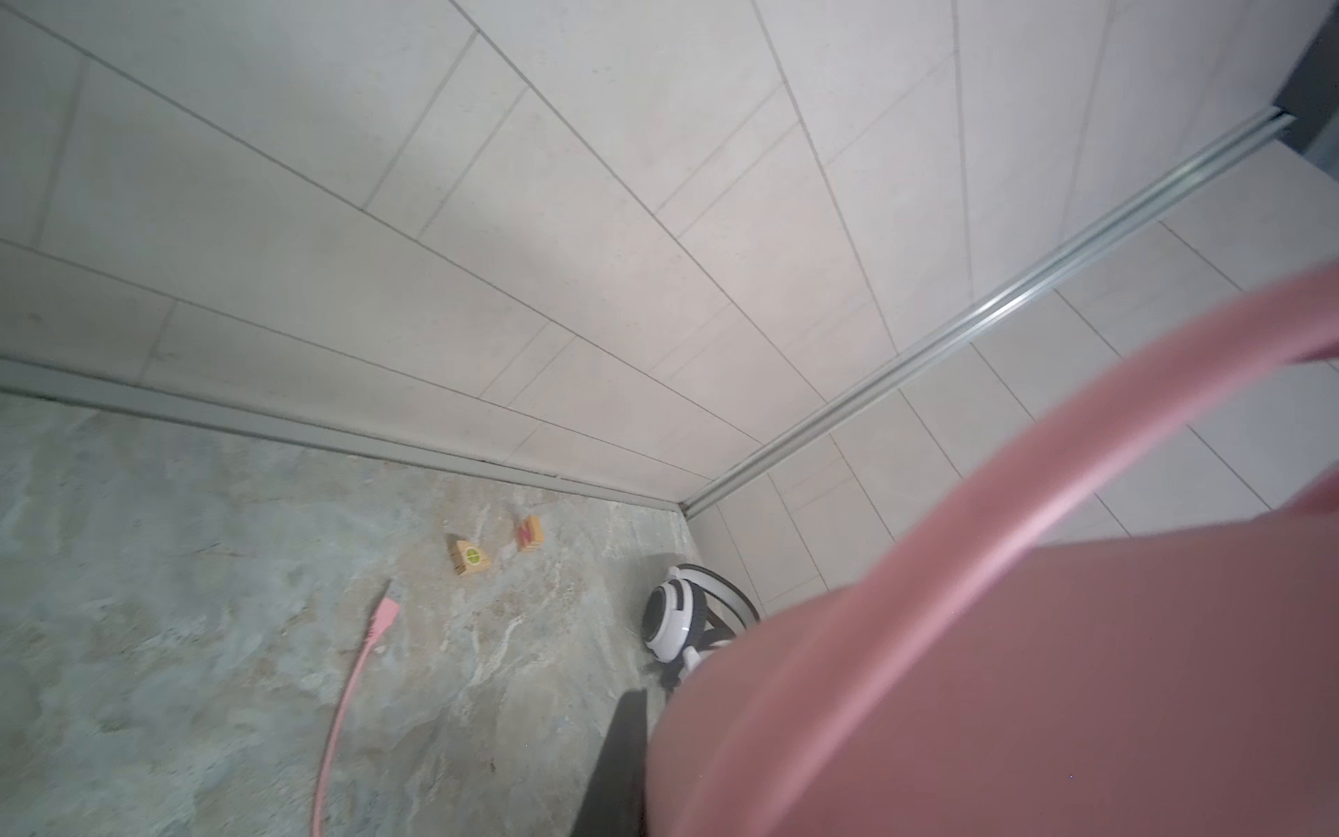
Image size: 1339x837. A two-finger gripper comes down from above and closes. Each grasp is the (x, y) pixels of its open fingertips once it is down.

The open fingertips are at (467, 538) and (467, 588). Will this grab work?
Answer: Yes

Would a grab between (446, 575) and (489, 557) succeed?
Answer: Yes

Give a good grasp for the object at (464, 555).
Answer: [[448, 534], [485, 584]]

